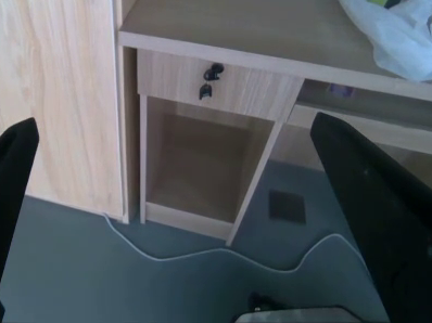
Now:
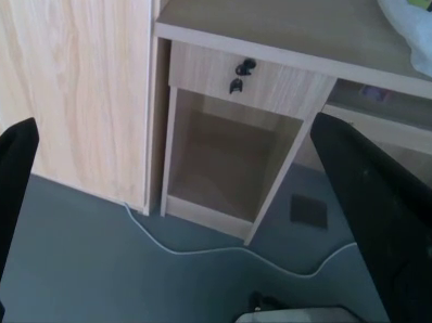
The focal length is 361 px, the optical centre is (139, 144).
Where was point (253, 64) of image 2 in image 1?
[221, 69]
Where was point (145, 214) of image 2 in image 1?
[125, 222]
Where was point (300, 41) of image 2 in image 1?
[265, 43]
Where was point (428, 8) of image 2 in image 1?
[385, 5]
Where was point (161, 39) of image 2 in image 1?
[126, 48]
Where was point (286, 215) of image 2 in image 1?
[264, 212]
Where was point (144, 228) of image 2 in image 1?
[125, 236]
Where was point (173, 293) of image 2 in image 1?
[158, 301]
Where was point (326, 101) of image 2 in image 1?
[295, 101]
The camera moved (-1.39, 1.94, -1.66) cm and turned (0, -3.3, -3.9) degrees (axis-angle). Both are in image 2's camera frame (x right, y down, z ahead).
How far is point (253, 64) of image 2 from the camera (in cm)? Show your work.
Same point in image 1: (221, 69)
Lens distortion: small
With the camera's turn undone = (221, 69) rotated by (0, 3.3, 3.9) degrees = (248, 74)
Shift in y = 74 - 64 = 10 px
Pixels from centre = 74 - 144 = -70 px
Depth = (focal length * move down - pixels from centre * move ahead) / shift = (361 * 1.94 - (-70) * (-1.66)) / 10 = (700.34 - 116.2) / 10 = 584.14 / 10 = 58.4 cm
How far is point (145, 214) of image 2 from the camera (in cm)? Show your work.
Same point in image 1: (125, 222)
Lens distortion: small
With the camera's turn undone = (125, 222) rotated by (0, 3.3, 3.9) degrees = (141, 221)
Shift in y = 221 - 214 = 7 px, too small to triangulate
Estimated depth ~ 103.3 cm
